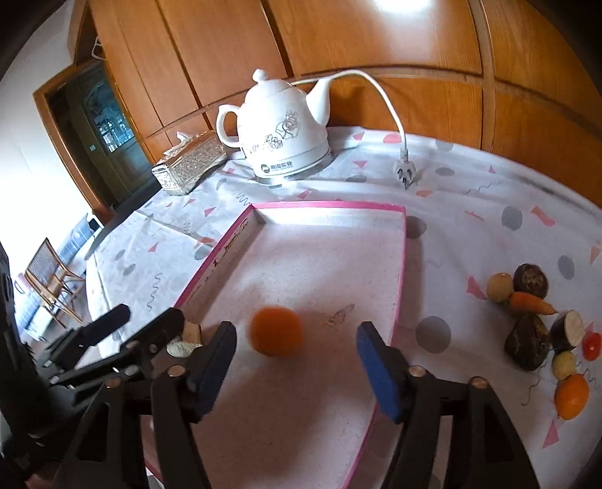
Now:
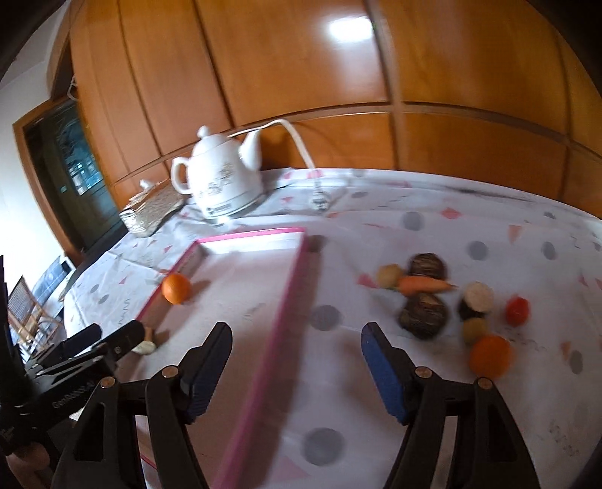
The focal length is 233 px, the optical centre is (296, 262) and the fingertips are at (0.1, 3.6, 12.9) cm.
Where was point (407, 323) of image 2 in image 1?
[515, 350]
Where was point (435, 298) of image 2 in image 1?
[544, 325]
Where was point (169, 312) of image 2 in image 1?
[217, 300]
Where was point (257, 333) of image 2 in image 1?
[347, 347]
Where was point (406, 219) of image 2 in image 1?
[504, 214]
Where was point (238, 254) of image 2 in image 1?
[309, 228]
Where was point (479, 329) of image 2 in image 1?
[569, 364]
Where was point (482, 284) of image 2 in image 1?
[577, 313]
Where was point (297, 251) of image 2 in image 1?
[401, 237]
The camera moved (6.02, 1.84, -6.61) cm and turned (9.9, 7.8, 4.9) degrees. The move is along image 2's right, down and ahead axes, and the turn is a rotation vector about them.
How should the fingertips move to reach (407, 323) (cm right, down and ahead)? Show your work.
Match in image 1: (515, 350)
Lens distortion: too large to triangulate
Estimated depth ≈ 17.7 cm
Right of the camera ≈ 9.5 cm
Down from the camera ≈ 5.2 cm
Offset = (right, down, depth) - fingertips = (9.5, 5.2, 17.7) - (0.1, 3.6, 12.9) = (9.4, 1.6, 4.8) cm
Between the fingers? no
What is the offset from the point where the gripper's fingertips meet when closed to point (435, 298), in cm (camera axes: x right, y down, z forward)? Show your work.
Match in image 1: (544, 325)
Lens distortion: too large to triangulate
Estimated depth ≈ 17.9 cm
Right of the camera ≈ 12.5 cm
Down from the camera ≈ 3.2 cm
Offset = (right, down, depth) - fingertips = (12.5, 3.2, 17.9) - (0.1, 3.6, 12.9) = (12.4, -0.4, 5.0) cm
Between the fingers? no
